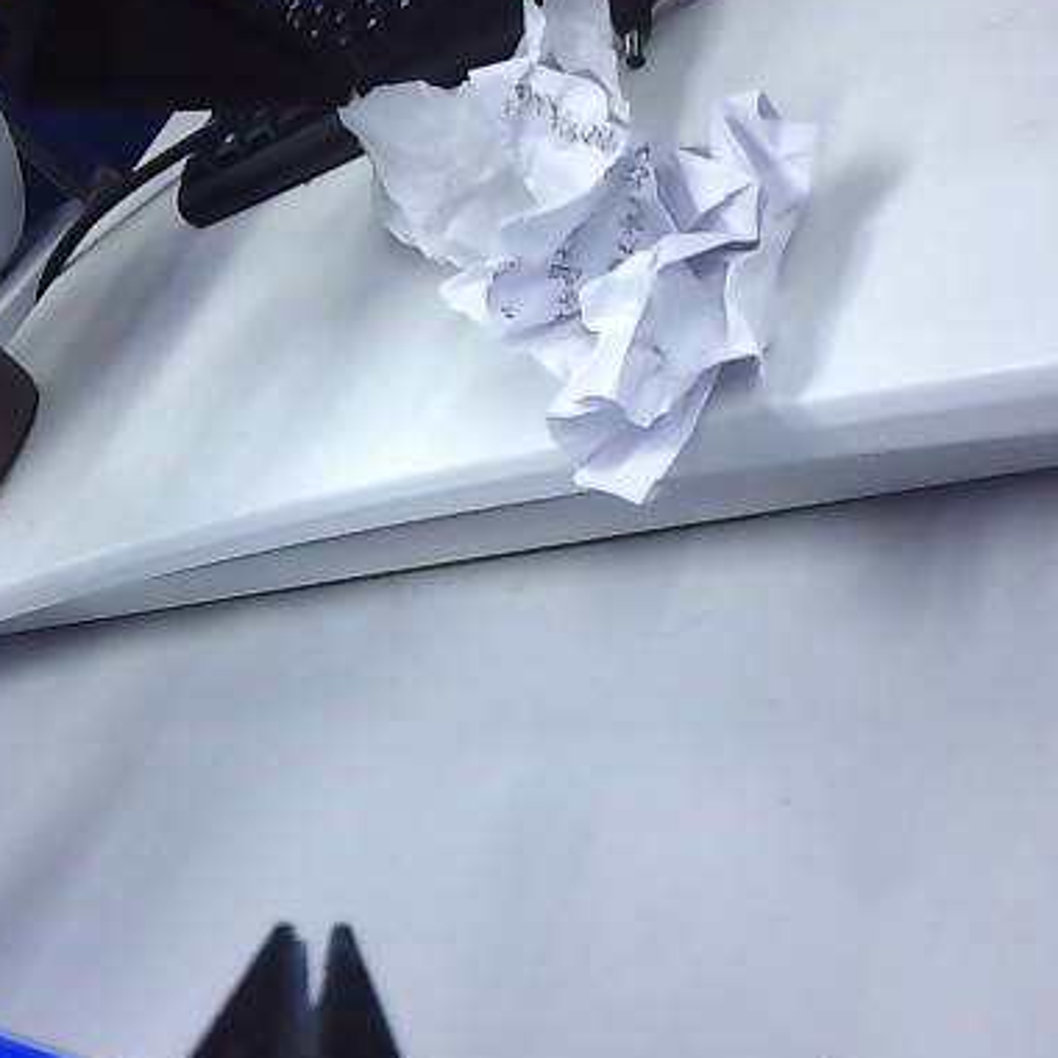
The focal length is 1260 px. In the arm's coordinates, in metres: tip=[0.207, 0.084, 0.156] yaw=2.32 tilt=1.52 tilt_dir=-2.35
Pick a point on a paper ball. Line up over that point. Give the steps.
Paper ball: pixel (597, 232)
Where the gripper would land: below the image
Offset right in the image ~ 0.014 m
Offset up in the image ~ 0.180 m
Image right, in the arm's axes = (cos(yaw), sin(yaw)) = (cos(2.32), sin(2.32)) = (-0.681, 0.732)
Image up, in the arm's axes = (-sin(yaw), cos(yaw)) = (-0.732, -0.681)
Move = offset right * image right + offset up * image up = 0.014 * (-0.681, 0.732) + 0.180 * (-0.732, -0.681) = (-0.141, -0.112) m
Goal = tip + move = (0.207, 0.084) + (-0.141, -0.112) = (0.066, -0.028) m
Distance to move = sqrt((-0.141)**2 + (-0.112)**2) = 0.180 m
Already lined up (within 0.02 m)? 0.180 >= 0.02, so no
